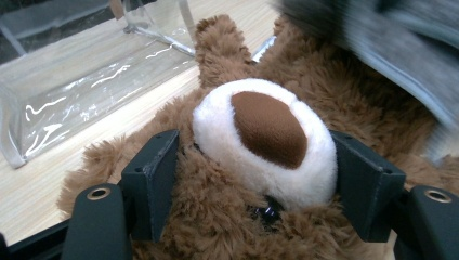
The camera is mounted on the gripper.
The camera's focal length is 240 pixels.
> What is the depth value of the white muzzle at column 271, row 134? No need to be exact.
86 mm
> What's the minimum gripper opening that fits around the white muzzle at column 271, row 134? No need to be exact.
41 mm
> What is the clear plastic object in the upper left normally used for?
It looks like a clear container, which would normally be used for holding or storing things.
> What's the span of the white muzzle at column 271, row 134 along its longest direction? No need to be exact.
64 mm
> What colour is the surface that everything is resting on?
The surface is a pale, light wood colour.
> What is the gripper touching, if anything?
a plush toy
